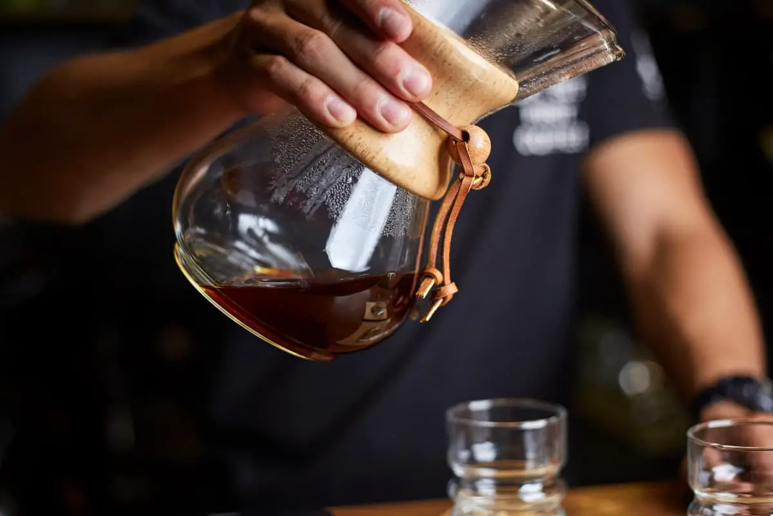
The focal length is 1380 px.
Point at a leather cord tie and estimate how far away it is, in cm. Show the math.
Position in the image: (453, 200)
Edge pixels: (428, 320), (466, 125)
Size in pixels = √((466 − 428)² + (320 − 125)²) = 199 px
True size ≈ 10.0 cm
Distance from the camera = focal length × true size / size in pixels = 1380 × 10.0 / 199 = 69.3 cm
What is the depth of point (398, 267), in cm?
72.0
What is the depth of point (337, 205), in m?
0.704
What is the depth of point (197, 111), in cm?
79.7
